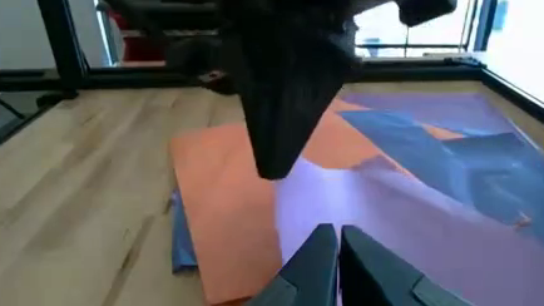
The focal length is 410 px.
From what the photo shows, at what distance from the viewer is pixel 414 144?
1.605 feet

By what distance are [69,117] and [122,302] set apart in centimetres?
41.9

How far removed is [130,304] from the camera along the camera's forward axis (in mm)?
289

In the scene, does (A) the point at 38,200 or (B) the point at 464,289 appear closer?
(B) the point at 464,289

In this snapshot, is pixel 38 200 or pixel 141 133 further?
pixel 141 133

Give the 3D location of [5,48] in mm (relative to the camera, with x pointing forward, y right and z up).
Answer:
(2172, -1338, 525)

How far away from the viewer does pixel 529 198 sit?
1.246 feet

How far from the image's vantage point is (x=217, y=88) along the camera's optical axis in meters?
0.318

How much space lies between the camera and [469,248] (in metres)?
0.317

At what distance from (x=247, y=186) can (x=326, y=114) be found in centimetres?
21.4

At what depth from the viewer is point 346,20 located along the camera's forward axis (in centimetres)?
21.2

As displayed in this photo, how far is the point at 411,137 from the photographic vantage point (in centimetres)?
50.8

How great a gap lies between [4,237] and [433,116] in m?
0.529

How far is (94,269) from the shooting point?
0.323m

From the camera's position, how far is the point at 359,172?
0.432 meters

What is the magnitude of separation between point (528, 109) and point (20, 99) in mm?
844

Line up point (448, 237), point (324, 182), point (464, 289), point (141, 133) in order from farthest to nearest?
point (141, 133) > point (324, 182) > point (448, 237) > point (464, 289)

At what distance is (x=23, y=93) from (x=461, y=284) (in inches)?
29.95

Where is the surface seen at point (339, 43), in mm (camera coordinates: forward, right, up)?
(213, 35, 57)

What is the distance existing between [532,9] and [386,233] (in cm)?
408.1

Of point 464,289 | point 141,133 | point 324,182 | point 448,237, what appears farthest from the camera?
point 141,133

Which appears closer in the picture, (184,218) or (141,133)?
(184,218)

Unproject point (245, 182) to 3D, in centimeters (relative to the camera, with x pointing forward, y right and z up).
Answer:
(42.7, -2.7, -3.1)
